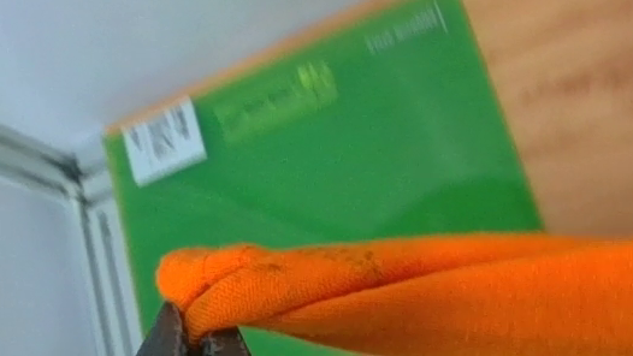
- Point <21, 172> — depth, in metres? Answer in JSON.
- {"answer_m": 0.674}
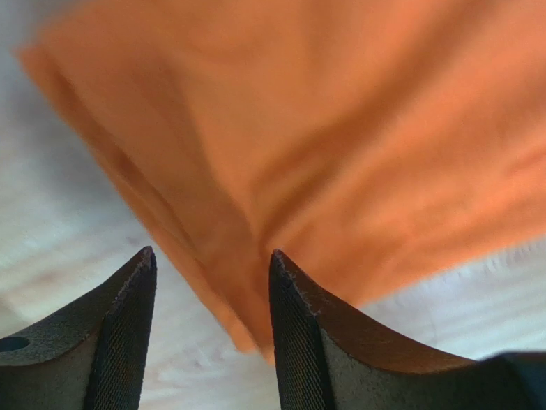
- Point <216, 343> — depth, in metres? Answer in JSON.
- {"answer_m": 0.209}
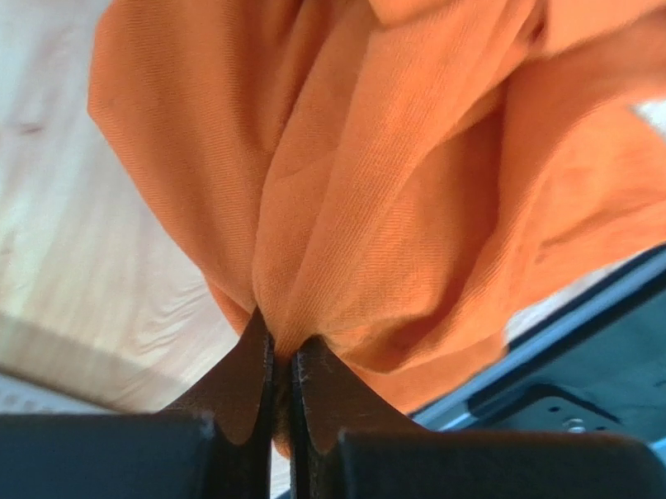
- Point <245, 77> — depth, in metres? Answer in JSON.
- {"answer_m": 0.152}
